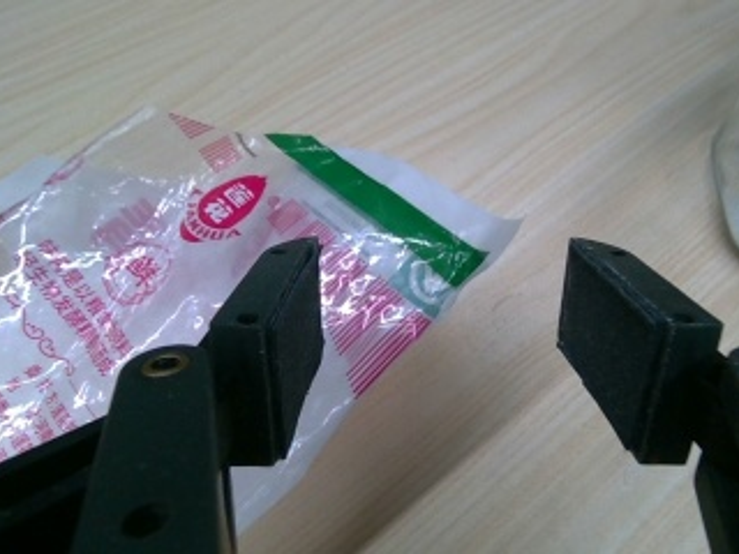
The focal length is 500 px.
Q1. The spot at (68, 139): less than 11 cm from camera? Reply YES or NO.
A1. NO.

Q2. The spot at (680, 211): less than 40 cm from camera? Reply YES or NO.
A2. YES.

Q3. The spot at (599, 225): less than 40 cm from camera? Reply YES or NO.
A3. YES.

